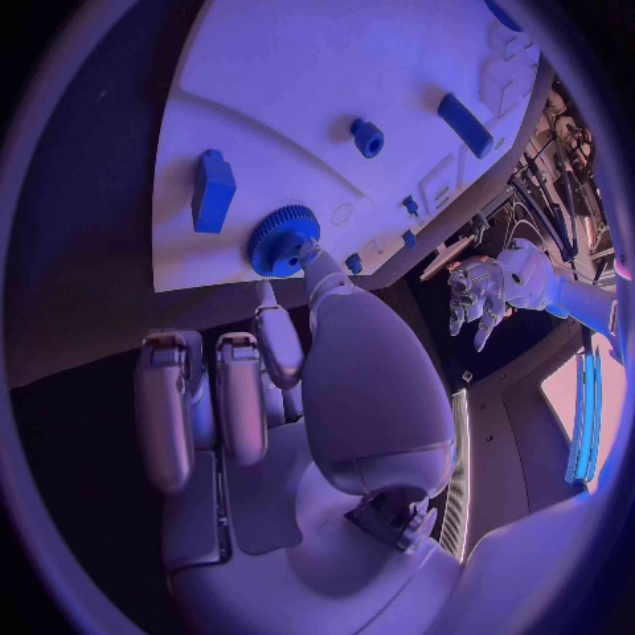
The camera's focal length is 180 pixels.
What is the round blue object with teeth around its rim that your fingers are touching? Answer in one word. Gear
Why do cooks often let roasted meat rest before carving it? Resting lets the juices settle back through the meat so fewer run out when it is cut.
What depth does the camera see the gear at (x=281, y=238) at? Around 11.8 cm.
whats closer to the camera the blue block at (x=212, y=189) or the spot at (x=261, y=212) The blue block at (x=212, y=189).
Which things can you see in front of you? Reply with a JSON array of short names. ["toothed blue wheel", "blue parts", "white board", "robot hands", "blue light strip", "cables"]
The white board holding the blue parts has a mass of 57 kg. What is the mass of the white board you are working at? The white board has a mass of 57 kg.
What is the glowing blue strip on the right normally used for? Giving off light
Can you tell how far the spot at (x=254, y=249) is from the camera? Around 11.5 cm.
